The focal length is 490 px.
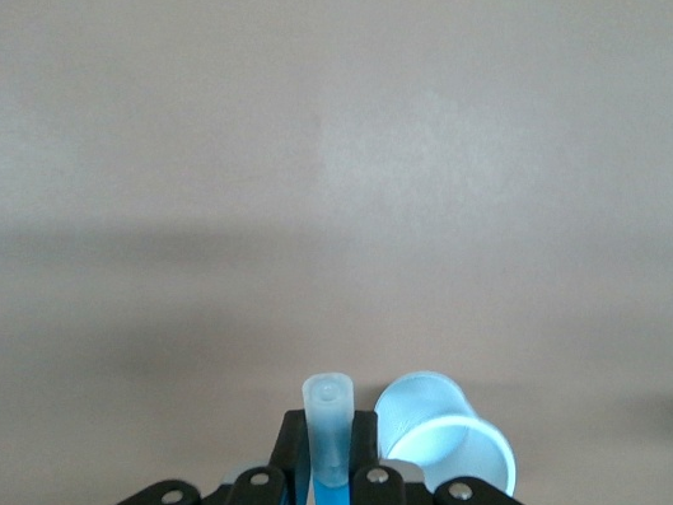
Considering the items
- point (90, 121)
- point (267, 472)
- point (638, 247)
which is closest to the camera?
point (267, 472)

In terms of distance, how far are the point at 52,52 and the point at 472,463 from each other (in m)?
0.432

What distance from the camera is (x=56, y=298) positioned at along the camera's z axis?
38.5cm

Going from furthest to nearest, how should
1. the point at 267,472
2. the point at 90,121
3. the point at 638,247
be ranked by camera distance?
the point at 638,247 > the point at 90,121 > the point at 267,472

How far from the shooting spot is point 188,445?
403mm

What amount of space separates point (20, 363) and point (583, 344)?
455mm

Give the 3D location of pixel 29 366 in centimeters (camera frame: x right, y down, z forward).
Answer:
(-23.7, 8.9, 39.1)

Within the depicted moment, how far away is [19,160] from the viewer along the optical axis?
0.373 meters

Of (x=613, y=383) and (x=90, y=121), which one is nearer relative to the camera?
(x=90, y=121)

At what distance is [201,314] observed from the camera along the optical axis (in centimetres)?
39.1

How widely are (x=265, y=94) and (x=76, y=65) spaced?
5.35 inches

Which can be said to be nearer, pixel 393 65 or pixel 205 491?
pixel 393 65

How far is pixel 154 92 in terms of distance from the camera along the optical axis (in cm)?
37.0

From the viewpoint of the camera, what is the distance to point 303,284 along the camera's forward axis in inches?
15.41

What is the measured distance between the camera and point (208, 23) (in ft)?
1.201

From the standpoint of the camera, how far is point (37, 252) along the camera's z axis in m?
0.381

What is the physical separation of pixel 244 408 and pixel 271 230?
0.481 ft

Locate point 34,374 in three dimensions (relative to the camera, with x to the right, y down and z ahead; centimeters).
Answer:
(-23.4, 9.5, 39.2)

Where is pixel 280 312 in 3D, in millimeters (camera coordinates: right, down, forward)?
(-44, 48, 394)

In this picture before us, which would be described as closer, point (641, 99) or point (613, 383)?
point (641, 99)

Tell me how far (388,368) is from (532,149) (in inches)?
8.33

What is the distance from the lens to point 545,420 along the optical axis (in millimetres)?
414

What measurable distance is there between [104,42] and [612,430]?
51.8 cm
